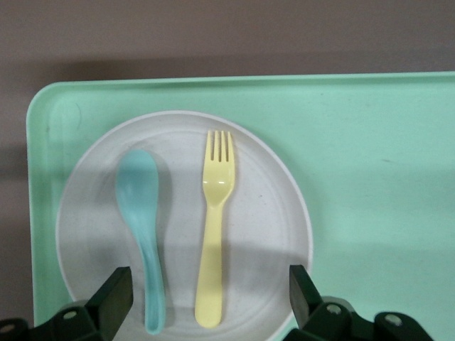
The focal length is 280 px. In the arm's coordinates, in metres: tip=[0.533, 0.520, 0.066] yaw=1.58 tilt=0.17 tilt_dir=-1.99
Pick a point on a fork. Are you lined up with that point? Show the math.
Fork: at (215, 227)
Going straight down, the gripper lands at: (226, 242)
Error right in the image ≈ -0.007 m
Error up in the image ≈ 0.014 m
Image right, in the arm's axes = (cos(yaw), sin(yaw)) = (cos(1.58), sin(1.58)) = (-0.009, 1.000)
Image up, in the arm's axes = (-sin(yaw), cos(yaw)) = (-1.000, -0.009)
Move = error right * image right + error up * image up = -0.007 * (-0.009, 1.000) + 0.014 * (-1.000, -0.009) = (-0.014, -0.007) m
Goal = tip + move = (0.533, 0.520) + (-0.014, -0.007) = (0.519, 0.513) m
Distance to move = sqrt((-0.014)^2 + (-0.007)^2) = 0.016 m
Lined up (within 0.02 m)? 0.016 < 0.02, so yes
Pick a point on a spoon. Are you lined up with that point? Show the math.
Spoon: at (143, 206)
Going straight down, the gripper lands at: (226, 242)
Error right in the image ≈ -0.061 m
Error up in the image ≈ 0.033 m
Image right, in the arm's axes = (cos(yaw), sin(yaw)) = (cos(1.58), sin(1.58)) = (-0.009, 1.000)
Image up, in the arm's axes = (-sin(yaw), cos(yaw)) = (-1.000, -0.009)
Move = error right * image right + error up * image up = -0.061 * (-0.009, 1.000) + 0.033 * (-1.000, -0.009) = (-0.032, -0.061) m
Goal = tip + move = (0.533, 0.520) + (-0.032, -0.061) = (0.501, 0.459) m
Distance to move = sqrt((-0.032)^2 + (-0.061)^2) = 0.069 m
Lined up (within 0.02 m)? 0.069 >= 0.02, so no
